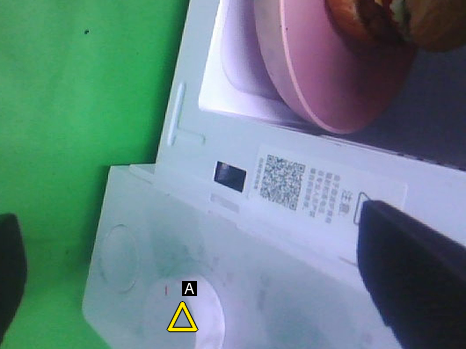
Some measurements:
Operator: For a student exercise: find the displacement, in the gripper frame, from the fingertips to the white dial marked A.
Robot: Left by 0 mm, down by 66 mm, forward by 40 mm.
